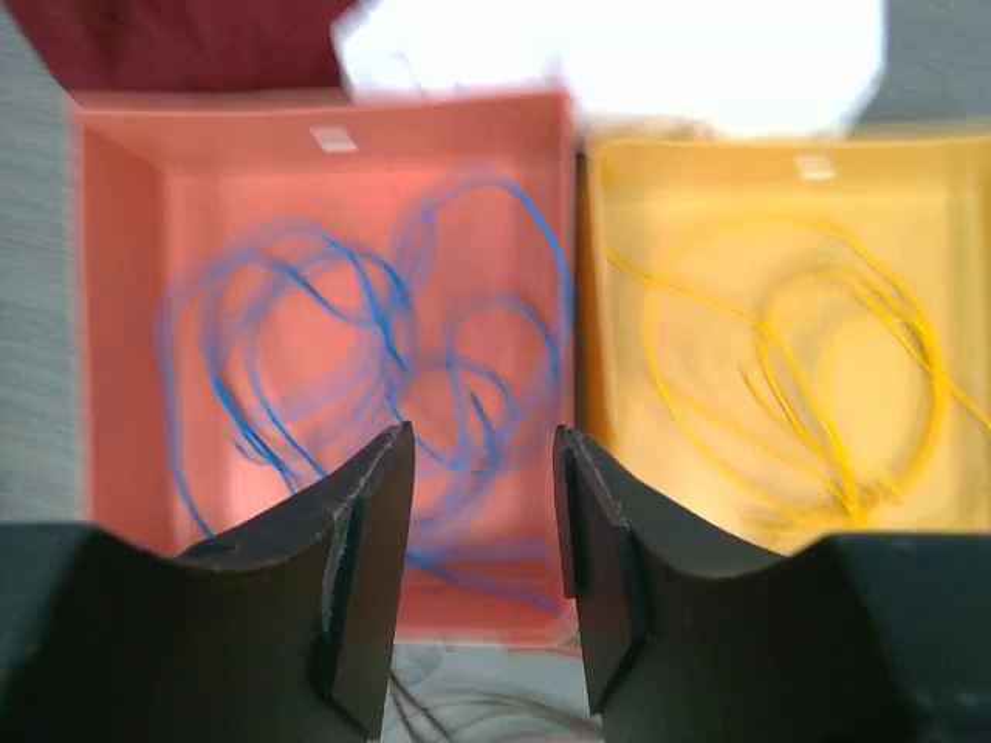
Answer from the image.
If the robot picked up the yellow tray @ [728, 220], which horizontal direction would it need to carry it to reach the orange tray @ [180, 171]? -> Left
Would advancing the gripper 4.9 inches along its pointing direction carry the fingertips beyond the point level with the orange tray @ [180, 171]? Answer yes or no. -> No
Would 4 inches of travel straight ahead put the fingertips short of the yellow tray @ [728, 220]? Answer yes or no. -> Yes
